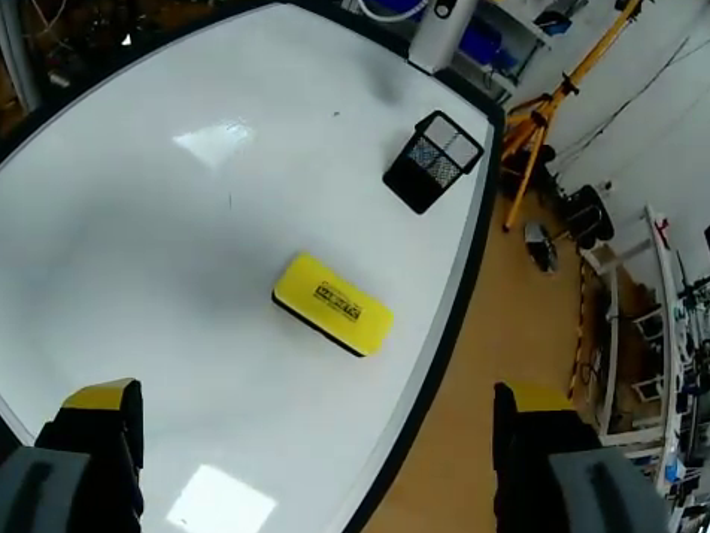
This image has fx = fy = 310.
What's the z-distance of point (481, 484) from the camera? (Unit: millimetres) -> 1076 millimetres
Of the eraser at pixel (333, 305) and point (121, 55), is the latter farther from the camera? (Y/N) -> Y
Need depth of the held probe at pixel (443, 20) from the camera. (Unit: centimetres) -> 26.1 centimetres
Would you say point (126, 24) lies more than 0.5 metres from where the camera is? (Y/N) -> Y
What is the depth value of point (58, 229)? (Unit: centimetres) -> 21.8 centimetres
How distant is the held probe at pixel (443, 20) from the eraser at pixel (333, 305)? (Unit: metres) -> 0.331 metres
